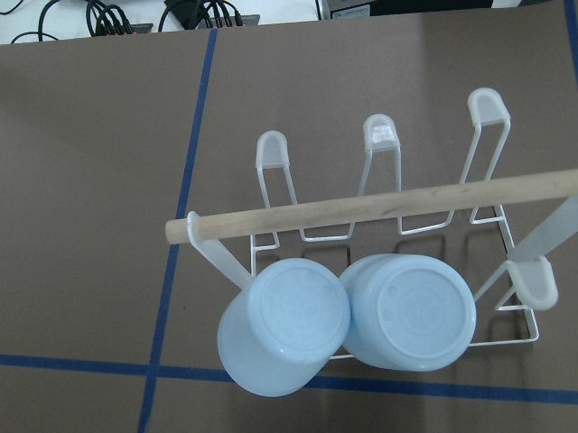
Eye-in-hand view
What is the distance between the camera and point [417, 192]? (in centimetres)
21.3 centimetres.
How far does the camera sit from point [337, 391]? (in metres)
0.346 metres.
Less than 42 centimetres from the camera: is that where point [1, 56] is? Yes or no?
No.
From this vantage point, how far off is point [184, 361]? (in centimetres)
37.4 centimetres.
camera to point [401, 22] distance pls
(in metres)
0.474 metres.
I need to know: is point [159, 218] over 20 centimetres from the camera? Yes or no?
Yes.
